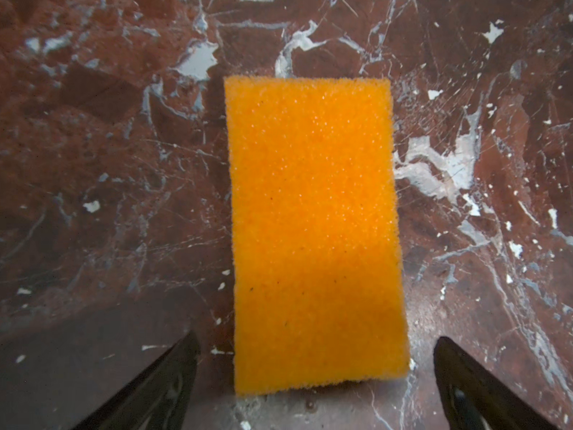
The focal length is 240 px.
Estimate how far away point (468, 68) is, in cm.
13.0
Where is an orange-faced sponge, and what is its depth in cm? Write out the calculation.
Location: (321, 321)
Endpoints: (232, 236), (398, 230)
Apparent size = √((398 − 232)² + (236 − 230)²) = 166 px
Actual size ≈ 6.7 cm
Distance = focal length × actual size ÷ apparent size = 240 × 6.7 ÷ 166 = 9.7 cm
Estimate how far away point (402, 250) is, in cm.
12.0
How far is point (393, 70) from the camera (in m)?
0.126
